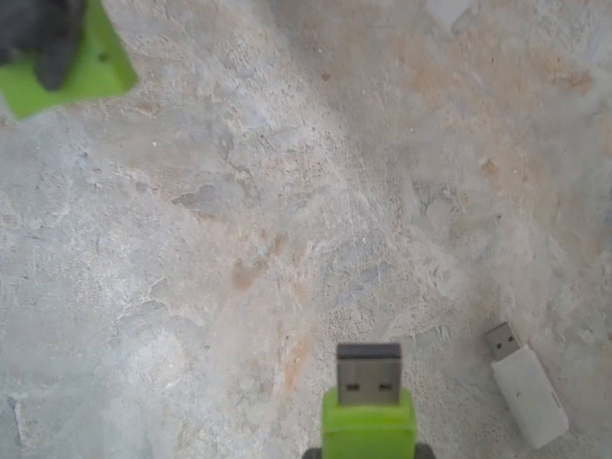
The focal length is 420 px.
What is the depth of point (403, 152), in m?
0.201
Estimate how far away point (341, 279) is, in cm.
19.2
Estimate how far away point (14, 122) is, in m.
0.189
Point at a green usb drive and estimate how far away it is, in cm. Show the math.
Location: (367, 419)
Opposite edges: (321, 441), (414, 441)
Size in the image = 414 − 321 = 93 px
Actual size ≈ 1.8 cm
Distance from the camera = focal length × actual size / size in the image = 420 × 1.8 / 93 = 8.1 cm
